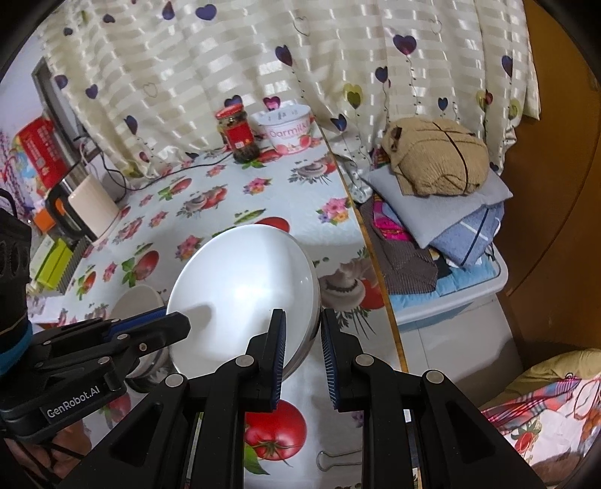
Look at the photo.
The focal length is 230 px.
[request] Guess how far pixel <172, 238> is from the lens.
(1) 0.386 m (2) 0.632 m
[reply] 1
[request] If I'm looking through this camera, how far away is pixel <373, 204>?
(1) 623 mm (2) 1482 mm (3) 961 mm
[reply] 1
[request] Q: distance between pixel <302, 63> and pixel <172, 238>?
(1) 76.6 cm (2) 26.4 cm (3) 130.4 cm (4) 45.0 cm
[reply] 4
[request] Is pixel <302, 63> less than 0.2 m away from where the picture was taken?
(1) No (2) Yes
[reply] 1
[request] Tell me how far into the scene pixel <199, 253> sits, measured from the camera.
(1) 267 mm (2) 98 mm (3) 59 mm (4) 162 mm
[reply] 4
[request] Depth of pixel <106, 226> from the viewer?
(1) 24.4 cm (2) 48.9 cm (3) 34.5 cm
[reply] 2
